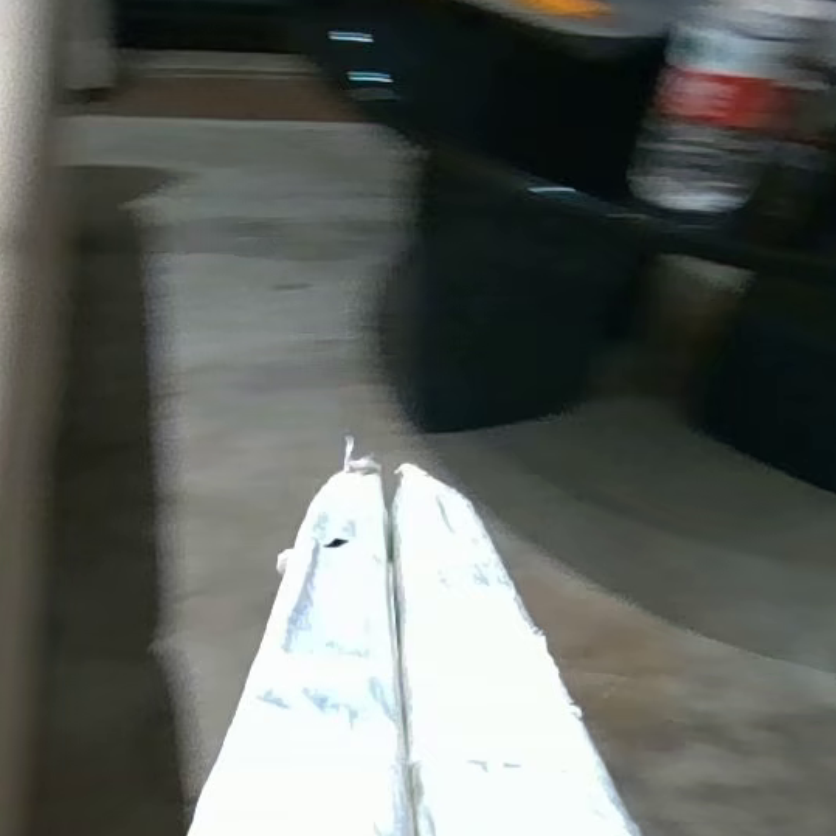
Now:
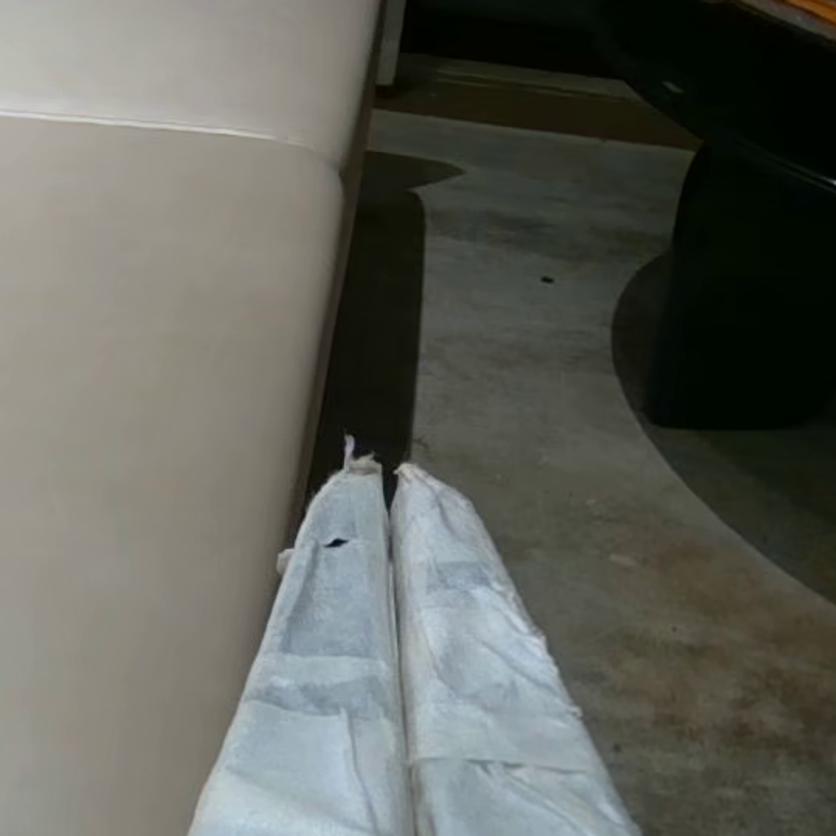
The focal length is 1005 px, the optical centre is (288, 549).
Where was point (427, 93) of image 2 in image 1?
[137, 92]
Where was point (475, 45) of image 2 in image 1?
[181, 32]
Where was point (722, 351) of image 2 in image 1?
[475, 352]
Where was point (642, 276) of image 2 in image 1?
[387, 269]
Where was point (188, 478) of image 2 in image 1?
out of view
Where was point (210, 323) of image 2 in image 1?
out of view
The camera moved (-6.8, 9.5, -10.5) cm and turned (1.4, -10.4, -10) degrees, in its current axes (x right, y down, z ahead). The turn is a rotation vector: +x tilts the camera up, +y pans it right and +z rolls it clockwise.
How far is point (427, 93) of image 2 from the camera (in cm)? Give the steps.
In image 1: (137, 92)
Lens distortion: small
Without the rotation = (137, 92) rotated by (-1.4, 10.4, 10) degrees = (398, 120)
Parallax in x = 398 - 427 = -29 px
Pixels from centre = 398 - 288 = 110 px
Depth = (focal length * move right - pixels from centre * move ahead) / parallax = (1005 * (-6.8) - 110 * (-10.5)) / (-29) = (-6834 - (-1155)) / (-29) = -5679 / (-29) = 195.8 cm
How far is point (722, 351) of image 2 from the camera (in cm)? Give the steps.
In image 1: (475, 352)
Lens distortion: small
Without the rotation = (475, 352) rotated by (-1.4, 10.4, 10) degrees = (702, 421)
Parallax in y = 421 - 351 = 70 px
Pixels from centre = 421 - 549 = -128 px
Depth = (focal length * move down - pixels from centre * move ahead) / parallax = (1005 * 9.5 - (-128) * (-10.5)) / 70 = (9547.5 - 1344) / 70 = 8203.5 / 70 = 117.2 cm
